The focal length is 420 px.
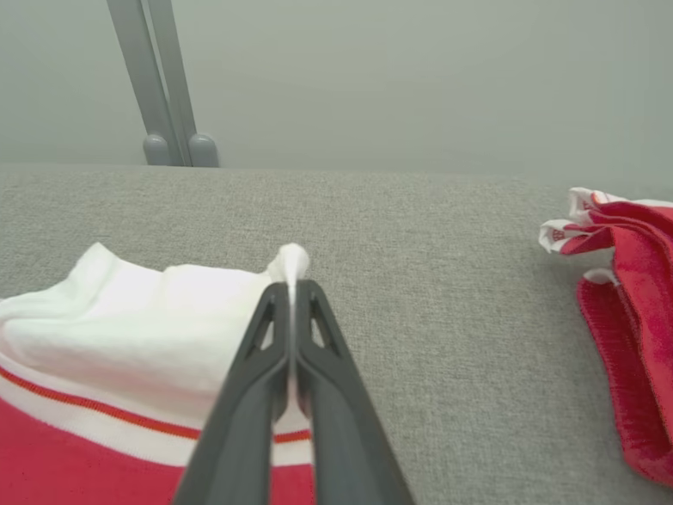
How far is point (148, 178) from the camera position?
0.307m

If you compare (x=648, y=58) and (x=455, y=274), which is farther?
(x=648, y=58)

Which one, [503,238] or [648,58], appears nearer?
[503,238]

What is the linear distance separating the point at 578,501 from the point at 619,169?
592mm

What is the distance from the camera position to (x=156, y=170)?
318 mm

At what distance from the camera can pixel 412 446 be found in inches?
6.62

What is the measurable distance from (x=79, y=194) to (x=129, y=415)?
20.1cm

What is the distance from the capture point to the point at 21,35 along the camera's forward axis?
496 mm

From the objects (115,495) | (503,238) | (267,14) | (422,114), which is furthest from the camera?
(422,114)

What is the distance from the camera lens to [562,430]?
0.591 feet

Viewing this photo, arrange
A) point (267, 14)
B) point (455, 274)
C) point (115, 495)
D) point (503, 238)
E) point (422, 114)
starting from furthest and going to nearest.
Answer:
point (422, 114)
point (267, 14)
point (503, 238)
point (455, 274)
point (115, 495)

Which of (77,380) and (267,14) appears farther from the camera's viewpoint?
(267,14)

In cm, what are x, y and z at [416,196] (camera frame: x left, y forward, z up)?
(-5.4, 30.5, 3.9)

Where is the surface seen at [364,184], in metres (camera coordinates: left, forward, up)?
(-0.020, 0.318, 0.050)

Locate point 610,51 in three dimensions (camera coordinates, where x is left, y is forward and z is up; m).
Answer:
(-0.313, 0.525, 0.232)

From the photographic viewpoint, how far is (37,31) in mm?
494

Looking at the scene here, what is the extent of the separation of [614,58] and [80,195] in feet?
1.945

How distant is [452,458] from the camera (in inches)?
6.57

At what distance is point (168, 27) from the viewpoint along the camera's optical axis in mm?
500

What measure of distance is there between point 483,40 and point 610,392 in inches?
17.57

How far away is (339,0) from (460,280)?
395mm

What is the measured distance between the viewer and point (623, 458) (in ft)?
0.572

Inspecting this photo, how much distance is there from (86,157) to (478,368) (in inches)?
25.75
